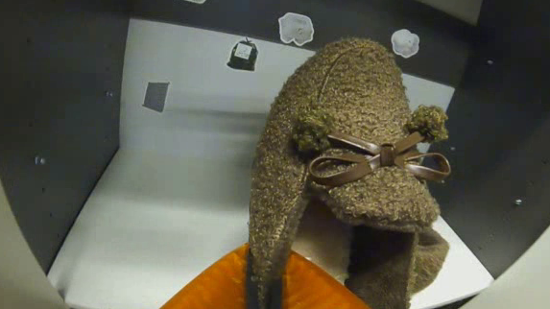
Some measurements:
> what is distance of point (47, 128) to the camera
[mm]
188 millimetres.
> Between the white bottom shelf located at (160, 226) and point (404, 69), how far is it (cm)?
40.3 centimetres.
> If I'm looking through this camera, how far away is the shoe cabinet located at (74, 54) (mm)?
203 millimetres.
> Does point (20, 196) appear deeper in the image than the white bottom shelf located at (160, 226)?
Nope.
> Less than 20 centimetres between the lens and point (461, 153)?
Nope.
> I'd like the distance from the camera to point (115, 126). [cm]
37.5 centimetres.
